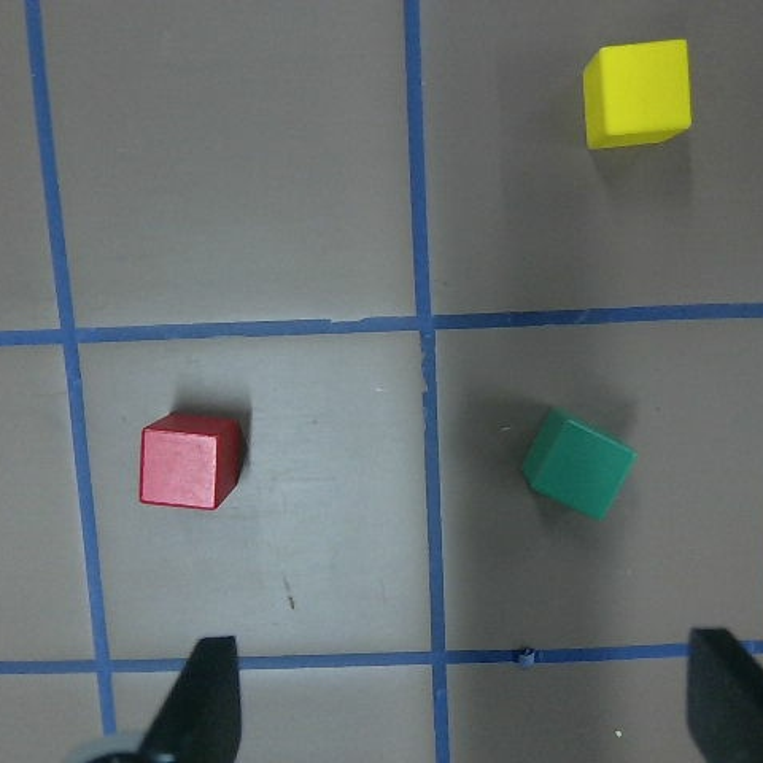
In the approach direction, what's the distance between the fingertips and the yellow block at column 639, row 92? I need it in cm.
Looks like 28.1 cm.
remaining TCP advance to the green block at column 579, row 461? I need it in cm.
28.7 cm or so.
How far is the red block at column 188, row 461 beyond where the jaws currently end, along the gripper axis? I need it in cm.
Approximately 29.1 cm.
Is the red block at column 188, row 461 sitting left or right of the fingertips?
Confirmed: left.
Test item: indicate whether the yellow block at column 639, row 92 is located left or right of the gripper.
It's right for the yellow block at column 639, row 92.
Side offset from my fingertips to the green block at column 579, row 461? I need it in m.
About 0.094 m to the right, I think.
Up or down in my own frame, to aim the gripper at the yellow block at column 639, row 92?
Move up.
